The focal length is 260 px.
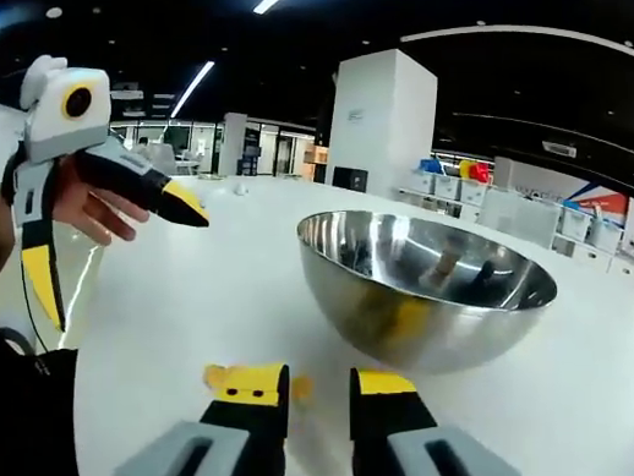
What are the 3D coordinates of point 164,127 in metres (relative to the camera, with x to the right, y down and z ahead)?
(-4.061, -2.956, 5.564)

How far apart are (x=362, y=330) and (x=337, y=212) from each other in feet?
0.453

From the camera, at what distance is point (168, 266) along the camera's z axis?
287mm

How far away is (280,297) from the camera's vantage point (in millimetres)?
260

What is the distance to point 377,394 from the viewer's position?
7.7cm

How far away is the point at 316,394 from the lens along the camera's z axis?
0.144 metres

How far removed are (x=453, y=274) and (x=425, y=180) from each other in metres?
2.635

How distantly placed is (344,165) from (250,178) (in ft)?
6.388

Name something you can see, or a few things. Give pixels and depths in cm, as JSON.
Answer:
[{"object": "candy", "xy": [299, 388], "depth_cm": 14.7}, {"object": "bowl", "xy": [424, 301], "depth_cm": 9.6}]

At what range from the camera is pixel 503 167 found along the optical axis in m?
6.075

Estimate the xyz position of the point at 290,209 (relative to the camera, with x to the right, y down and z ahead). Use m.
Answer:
(-0.074, -0.079, 0.723)

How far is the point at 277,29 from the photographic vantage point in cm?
253.5

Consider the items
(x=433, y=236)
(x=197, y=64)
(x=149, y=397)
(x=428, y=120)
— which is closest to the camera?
(x=149, y=397)

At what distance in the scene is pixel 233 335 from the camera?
190 mm

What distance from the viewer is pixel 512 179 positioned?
5.937 metres

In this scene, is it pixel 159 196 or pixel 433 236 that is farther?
pixel 433 236

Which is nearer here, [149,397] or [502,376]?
[149,397]

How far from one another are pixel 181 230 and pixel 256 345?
0.333 metres
